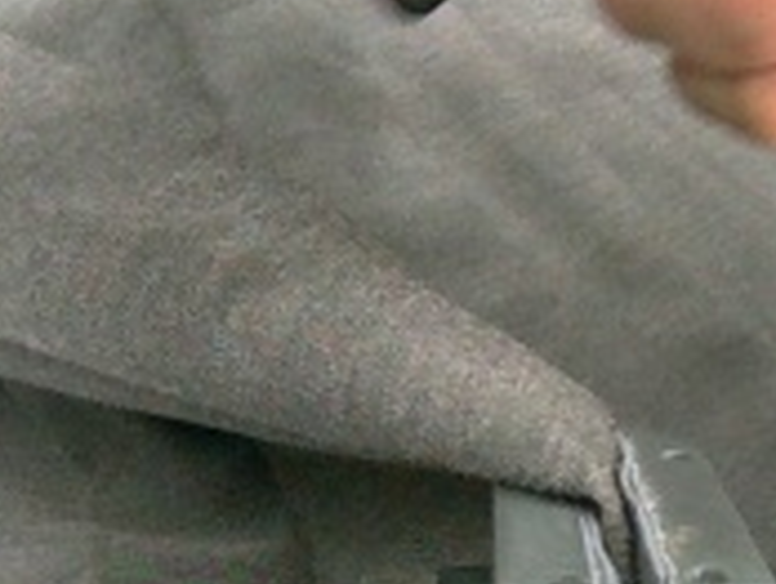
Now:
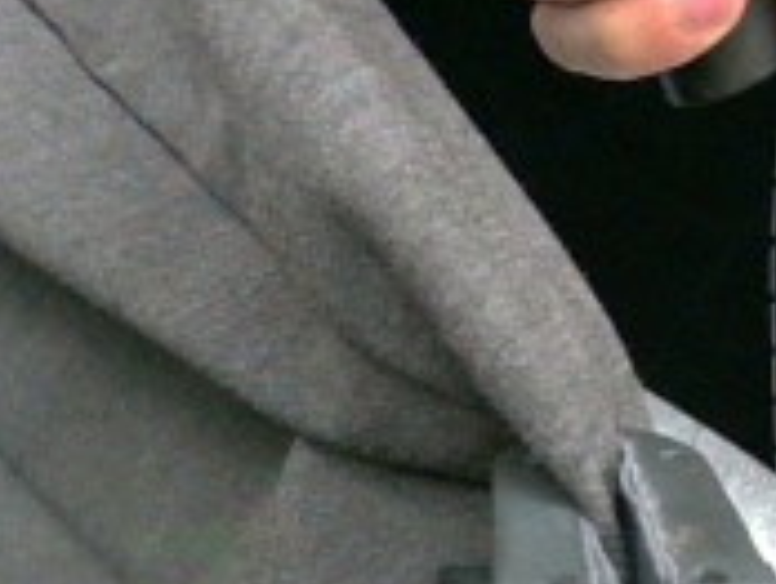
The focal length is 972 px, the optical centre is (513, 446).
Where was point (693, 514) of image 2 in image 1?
on the gripper
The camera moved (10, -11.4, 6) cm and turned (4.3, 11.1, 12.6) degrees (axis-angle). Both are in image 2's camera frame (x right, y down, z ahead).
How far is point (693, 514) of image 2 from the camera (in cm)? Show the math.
In image 1: it moves with the camera, so can't triangulate
Depth ≈ 9.2 cm
